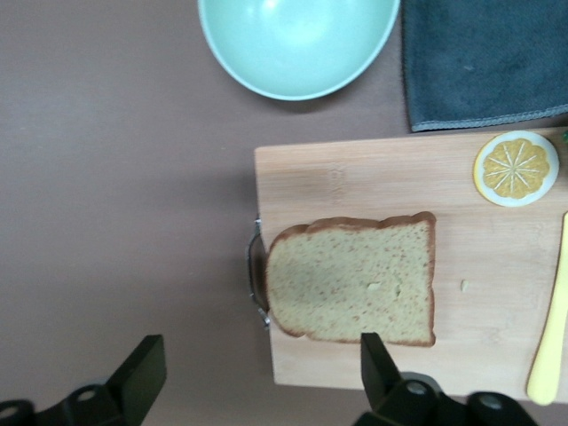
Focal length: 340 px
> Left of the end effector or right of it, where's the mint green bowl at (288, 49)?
right
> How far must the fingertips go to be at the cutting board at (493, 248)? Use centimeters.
21.9 cm
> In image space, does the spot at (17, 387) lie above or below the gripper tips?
below
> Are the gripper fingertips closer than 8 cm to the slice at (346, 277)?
nope
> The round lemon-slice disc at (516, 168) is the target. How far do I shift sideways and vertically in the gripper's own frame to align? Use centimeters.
18.8 cm to the right / 8.3 cm up
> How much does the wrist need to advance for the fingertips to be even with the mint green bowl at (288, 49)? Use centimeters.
12.6 cm
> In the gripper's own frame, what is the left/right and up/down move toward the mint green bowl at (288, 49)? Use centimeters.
1.4 cm to the right / 17.6 cm up
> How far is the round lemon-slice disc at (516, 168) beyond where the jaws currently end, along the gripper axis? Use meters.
0.105 m
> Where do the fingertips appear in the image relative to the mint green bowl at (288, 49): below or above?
below
